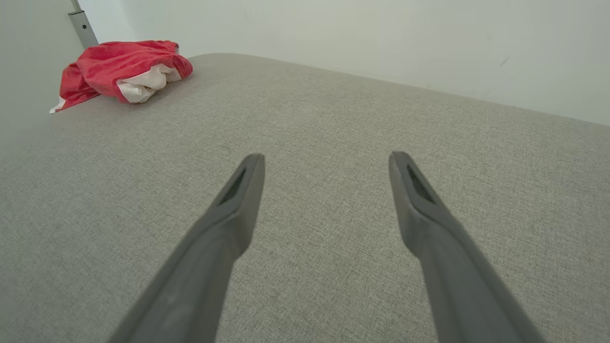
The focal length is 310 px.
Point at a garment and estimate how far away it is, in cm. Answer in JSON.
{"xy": [117, 72], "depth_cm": 38.4}
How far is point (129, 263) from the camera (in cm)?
22.3
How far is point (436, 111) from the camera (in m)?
0.374
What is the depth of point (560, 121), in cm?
35.8
